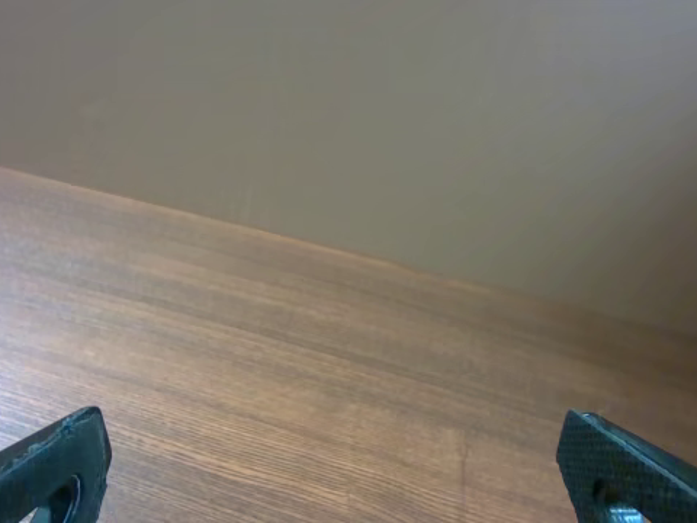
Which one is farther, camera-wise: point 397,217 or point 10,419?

The more distant is point 397,217.

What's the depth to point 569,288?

Maybe 59.6 cm.

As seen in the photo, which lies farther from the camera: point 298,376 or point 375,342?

That would be point 375,342.

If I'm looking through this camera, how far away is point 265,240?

I'd estimate 61.6 cm.

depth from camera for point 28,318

I'd say 39.0 cm.

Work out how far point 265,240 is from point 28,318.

About 28.6 cm apart.

